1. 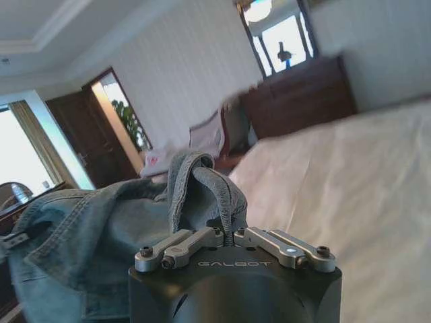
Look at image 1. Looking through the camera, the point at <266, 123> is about 10.5 ft away.
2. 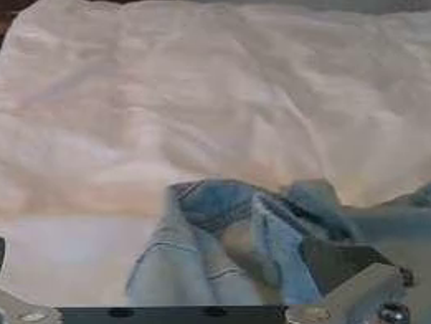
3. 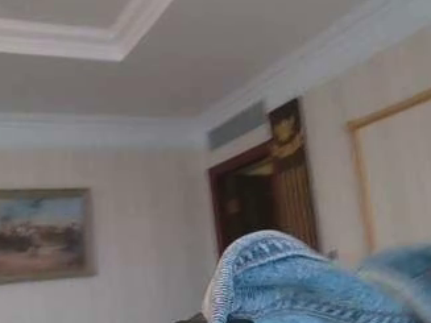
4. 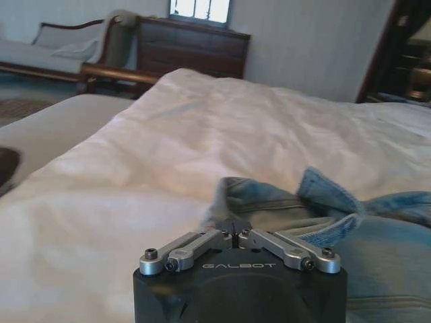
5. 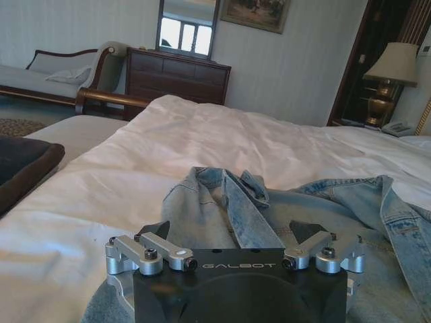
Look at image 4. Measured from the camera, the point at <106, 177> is 1.2 ft away.
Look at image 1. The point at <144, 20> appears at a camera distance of 12.6 ft.
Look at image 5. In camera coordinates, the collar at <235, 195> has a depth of 1.1 ft.
